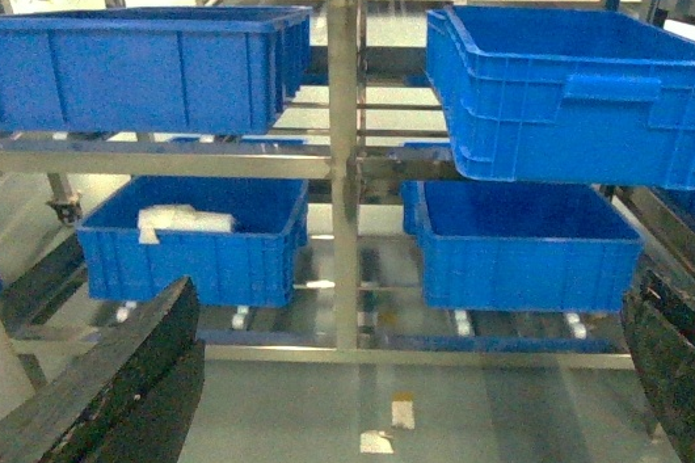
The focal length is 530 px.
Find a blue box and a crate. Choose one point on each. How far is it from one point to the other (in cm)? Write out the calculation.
Blue box: at (546, 248), depth ≈ 101.8 cm
Crate: at (557, 95), depth ≈ 61.7 cm
Difference across the image ≈ 27.2 cm
Depth difference = 101.8 - 61.7 = 40.1 cm
Total distance = √(difference across the image² + depth difference²) = √(27.2² + 40.1²) = 48.5 cm
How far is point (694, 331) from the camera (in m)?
0.08
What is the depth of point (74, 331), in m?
1.02
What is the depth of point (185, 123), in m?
0.82
